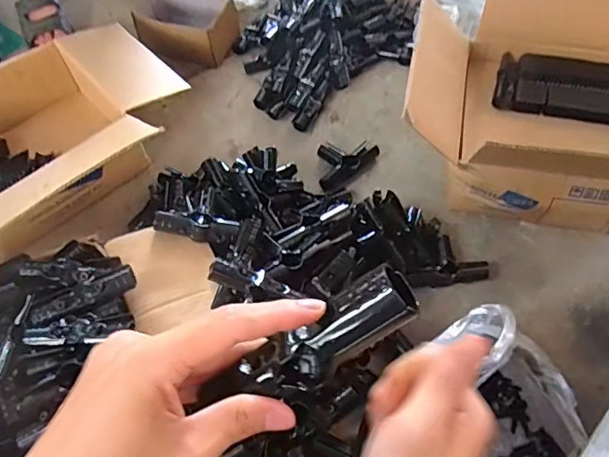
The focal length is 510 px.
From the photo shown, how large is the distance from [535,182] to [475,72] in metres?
0.31

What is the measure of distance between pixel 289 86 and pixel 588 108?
22.36 inches

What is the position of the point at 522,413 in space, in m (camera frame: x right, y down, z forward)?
(0.310, 0.263, 0.720)

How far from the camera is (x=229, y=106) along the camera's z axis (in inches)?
42.16

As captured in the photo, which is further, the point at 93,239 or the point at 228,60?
the point at 228,60

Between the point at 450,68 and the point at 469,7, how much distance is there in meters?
0.36

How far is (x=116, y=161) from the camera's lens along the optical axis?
2.937 ft

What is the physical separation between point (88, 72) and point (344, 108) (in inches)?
20.14

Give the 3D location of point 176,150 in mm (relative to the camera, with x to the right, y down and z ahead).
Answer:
(-250, -153, 987)

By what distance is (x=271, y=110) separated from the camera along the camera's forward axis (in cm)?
104.3

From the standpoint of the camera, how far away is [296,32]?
1.09 m

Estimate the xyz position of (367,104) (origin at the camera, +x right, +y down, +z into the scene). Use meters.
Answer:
(0.135, -0.264, 1.080)

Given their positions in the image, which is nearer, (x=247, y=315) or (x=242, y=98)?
(x=247, y=315)

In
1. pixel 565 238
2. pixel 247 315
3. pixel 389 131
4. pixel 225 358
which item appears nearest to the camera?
pixel 247 315

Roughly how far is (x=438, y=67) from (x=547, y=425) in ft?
1.85

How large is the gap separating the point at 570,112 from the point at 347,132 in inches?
16.38

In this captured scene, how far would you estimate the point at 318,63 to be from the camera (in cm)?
106.3

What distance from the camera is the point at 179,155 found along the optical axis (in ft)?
3.21

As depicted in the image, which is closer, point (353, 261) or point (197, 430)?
point (197, 430)

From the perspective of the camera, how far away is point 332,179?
37.18 inches

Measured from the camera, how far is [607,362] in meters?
0.79

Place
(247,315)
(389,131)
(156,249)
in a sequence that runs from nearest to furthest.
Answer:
(247,315) < (156,249) < (389,131)

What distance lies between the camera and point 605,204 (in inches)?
32.29
